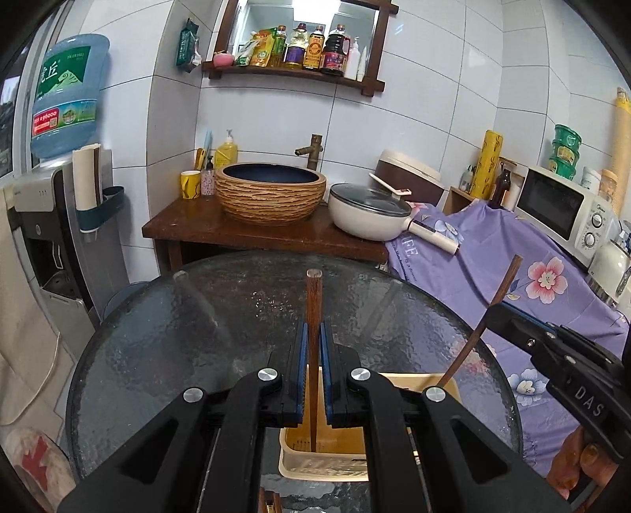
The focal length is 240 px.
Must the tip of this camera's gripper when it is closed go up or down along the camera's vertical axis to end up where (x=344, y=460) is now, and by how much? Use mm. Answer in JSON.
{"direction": "down", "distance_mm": 96}

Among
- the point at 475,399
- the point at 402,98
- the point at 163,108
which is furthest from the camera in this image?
the point at 402,98

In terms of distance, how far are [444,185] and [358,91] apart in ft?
2.125

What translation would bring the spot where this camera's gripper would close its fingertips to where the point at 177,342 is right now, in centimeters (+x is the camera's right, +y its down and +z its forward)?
(-22.1, 8.9, 19.9)

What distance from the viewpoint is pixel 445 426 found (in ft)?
0.158

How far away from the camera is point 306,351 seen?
0.323 feet

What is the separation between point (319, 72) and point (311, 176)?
1.468 ft

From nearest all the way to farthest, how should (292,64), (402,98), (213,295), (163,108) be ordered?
1. (213,295)
2. (163,108)
3. (292,64)
4. (402,98)

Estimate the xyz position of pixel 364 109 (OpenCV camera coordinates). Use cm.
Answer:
(21.9, -68.5, 89.0)

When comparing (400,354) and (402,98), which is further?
(402,98)

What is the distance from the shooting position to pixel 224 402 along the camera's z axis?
0.070 m

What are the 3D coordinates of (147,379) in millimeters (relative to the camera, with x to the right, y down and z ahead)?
(-242, 164, 259)

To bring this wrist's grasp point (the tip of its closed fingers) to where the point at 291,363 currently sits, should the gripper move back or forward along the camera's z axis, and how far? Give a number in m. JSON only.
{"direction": "back", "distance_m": 0.042}

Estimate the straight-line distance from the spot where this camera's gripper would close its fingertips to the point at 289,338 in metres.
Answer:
0.276

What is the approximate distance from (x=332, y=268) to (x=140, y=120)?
0.739 m

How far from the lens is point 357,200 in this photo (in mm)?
700

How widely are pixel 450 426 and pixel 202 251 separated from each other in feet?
2.830

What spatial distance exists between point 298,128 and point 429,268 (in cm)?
77.0

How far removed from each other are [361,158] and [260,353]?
0.952 metres

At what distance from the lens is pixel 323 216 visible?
2.906 feet

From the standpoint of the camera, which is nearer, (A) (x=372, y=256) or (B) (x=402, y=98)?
(A) (x=372, y=256)

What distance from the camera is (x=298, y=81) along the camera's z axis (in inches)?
31.77

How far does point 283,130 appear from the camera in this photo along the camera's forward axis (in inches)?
36.27

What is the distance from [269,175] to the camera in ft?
2.974

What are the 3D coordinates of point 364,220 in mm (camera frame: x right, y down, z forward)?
(145, -132, 699)

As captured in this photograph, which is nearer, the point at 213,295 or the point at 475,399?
the point at 475,399

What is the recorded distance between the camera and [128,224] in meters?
0.666
